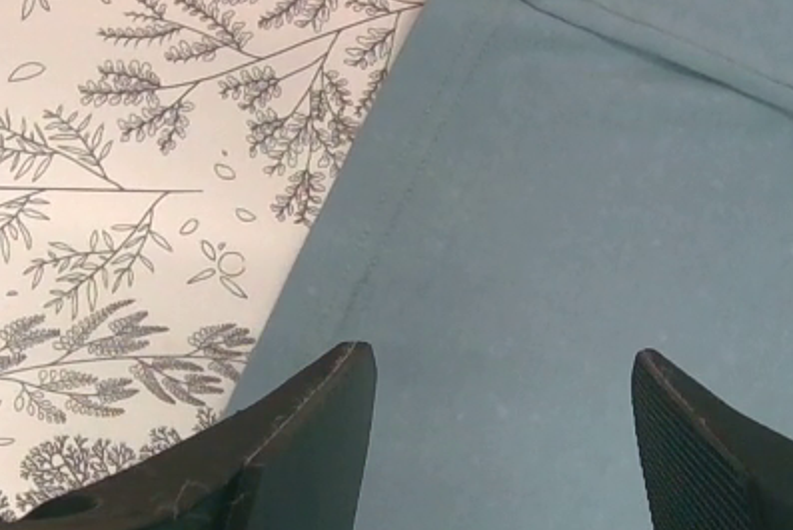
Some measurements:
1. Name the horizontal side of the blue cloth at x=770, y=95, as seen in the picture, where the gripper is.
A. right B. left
B.
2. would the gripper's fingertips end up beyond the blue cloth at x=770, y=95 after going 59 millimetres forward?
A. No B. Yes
A.
